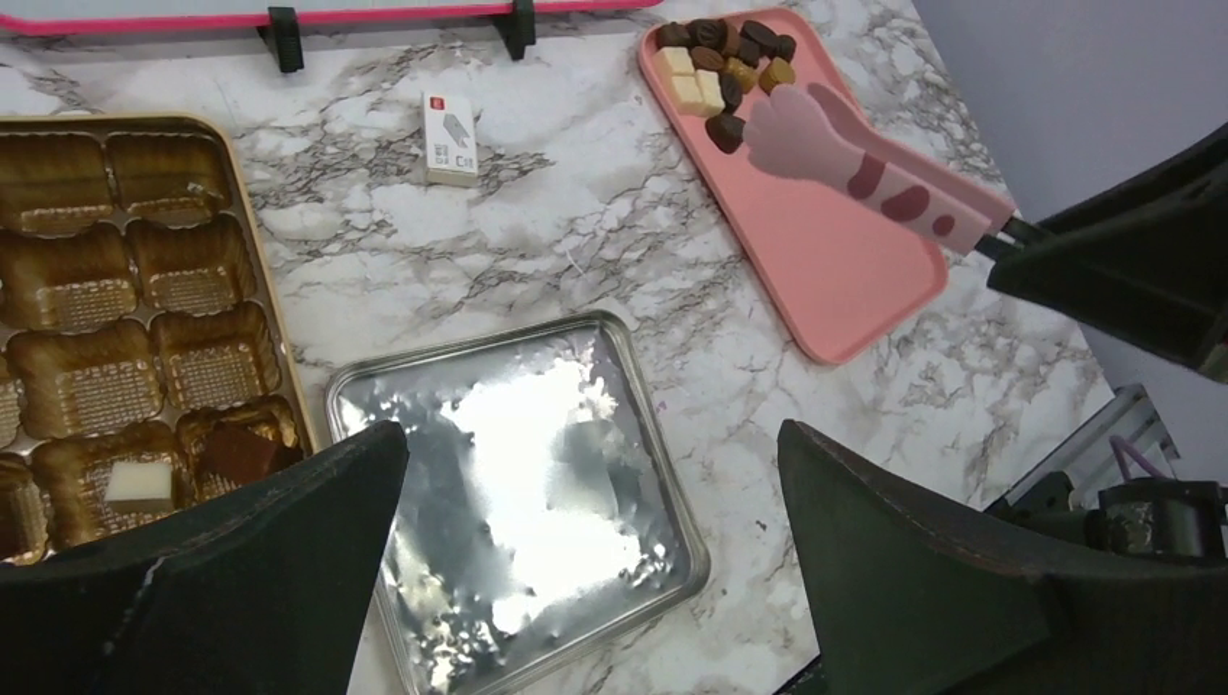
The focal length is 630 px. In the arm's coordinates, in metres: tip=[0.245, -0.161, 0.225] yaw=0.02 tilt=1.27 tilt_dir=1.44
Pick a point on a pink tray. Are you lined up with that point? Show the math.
Pink tray: at (850, 271)
Where the gripper would land if it went straight down: (426, 522)
Error right in the picture ≈ 0.333 m
Error up in the picture ≈ 0.222 m
Picture right, in the arm's axes = (cos(yaw), sin(yaw)) = (cos(0.02), sin(0.02)) = (1.000, 0.020)
Picture up, in the arm's axes = (-sin(yaw), cos(yaw)) = (-0.020, 1.000)
Move = error right * picture right + error up * picture up = 0.333 * (1.000, 0.020) + 0.222 * (-0.020, 1.000) = (0.329, 0.229) m
Goal = tip + move = (0.245, -0.161) + (0.329, 0.229) = (0.574, 0.068) m
Distance to move = sqrt(0.329^2 + 0.229^2) = 0.401 m
Lined up (within 0.02 m)? 0.401 >= 0.02, so no
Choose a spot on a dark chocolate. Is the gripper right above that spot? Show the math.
Dark chocolate: at (723, 126)
Where the gripper would land if it went straight down: (426, 522)
Error right in the picture ≈ 0.195 m
Error up in the picture ≈ 0.311 m
Picture right, in the arm's axes = (cos(yaw), sin(yaw)) = (cos(0.02), sin(0.02)) = (1.000, 0.020)
Picture up, in the arm's axes = (-sin(yaw), cos(yaw)) = (-0.020, 1.000)
Move = error right * picture right + error up * picture up = 0.195 * (1.000, 0.020) + 0.311 * (-0.020, 1.000) = (0.189, 0.315) m
Goal = tip + move = (0.245, -0.161) + (0.189, 0.315) = (0.434, 0.154) m
Distance to move = sqrt(0.189^2 + 0.315^2) = 0.367 m
Lined up (within 0.02 m)? 0.367 >= 0.02, so no
